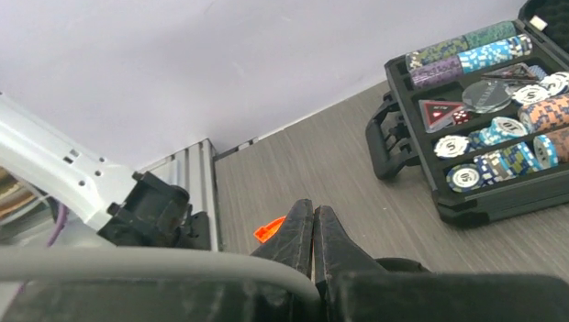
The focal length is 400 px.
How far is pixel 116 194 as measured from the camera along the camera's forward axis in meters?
0.427

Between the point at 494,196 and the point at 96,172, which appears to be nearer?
the point at 494,196

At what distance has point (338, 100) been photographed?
2.592 ft

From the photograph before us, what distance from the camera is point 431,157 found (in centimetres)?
44.3

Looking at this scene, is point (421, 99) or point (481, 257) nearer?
point (481, 257)

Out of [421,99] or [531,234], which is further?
[421,99]

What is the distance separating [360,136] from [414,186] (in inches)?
5.72

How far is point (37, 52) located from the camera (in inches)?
25.59

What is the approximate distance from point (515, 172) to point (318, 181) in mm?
265

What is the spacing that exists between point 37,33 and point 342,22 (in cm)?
48.5

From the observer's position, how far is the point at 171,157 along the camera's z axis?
791 millimetres

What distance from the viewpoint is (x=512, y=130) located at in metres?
0.418

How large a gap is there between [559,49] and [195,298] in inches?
23.40

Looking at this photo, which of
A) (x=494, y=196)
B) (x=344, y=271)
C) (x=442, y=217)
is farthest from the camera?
(x=442, y=217)

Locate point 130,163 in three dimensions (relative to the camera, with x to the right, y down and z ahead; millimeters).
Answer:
(-293, 6, 792)

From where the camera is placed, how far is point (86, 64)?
26.50 inches

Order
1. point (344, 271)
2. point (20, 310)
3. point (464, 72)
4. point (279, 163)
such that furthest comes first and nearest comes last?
point (279, 163) → point (464, 72) → point (344, 271) → point (20, 310)

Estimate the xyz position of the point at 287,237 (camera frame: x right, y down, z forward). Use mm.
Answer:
(1, 20, 106)

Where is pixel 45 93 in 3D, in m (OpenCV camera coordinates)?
(-0.391, -0.112, 0.689)

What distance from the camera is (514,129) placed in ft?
1.379

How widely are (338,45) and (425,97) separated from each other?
9.59 inches

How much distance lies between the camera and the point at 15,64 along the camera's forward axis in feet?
2.151

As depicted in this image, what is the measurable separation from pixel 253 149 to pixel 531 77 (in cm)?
43.6
